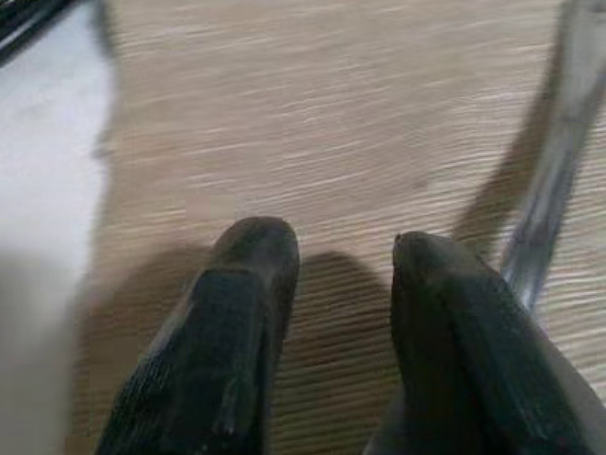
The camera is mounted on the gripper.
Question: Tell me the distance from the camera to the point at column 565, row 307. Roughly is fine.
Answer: About 11 centimeters

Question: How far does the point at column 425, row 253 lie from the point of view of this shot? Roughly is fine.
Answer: About 9 centimeters

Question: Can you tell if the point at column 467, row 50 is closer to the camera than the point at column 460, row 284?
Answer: No

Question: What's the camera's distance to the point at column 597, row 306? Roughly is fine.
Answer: About 11 centimeters

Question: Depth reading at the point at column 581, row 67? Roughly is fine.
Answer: About 15 centimeters

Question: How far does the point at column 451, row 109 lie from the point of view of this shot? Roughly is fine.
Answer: About 15 centimeters

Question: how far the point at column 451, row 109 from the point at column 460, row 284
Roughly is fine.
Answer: About 8 centimeters

